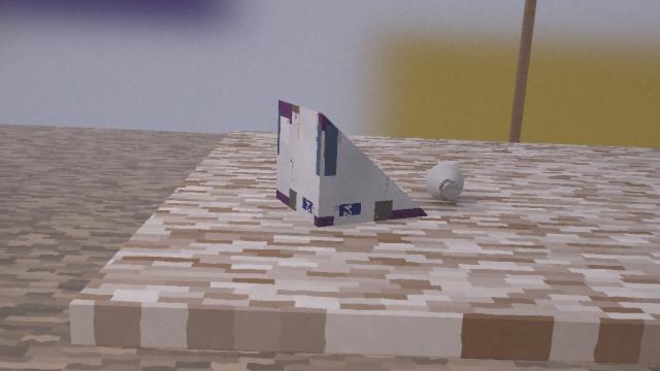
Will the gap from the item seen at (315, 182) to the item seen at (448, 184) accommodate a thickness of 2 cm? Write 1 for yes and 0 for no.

1

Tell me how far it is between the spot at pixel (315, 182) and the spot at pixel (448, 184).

14 cm.

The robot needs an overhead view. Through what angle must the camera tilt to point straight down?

76 deg.

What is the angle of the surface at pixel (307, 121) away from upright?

0 deg.

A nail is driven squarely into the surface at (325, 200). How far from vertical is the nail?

90 deg.

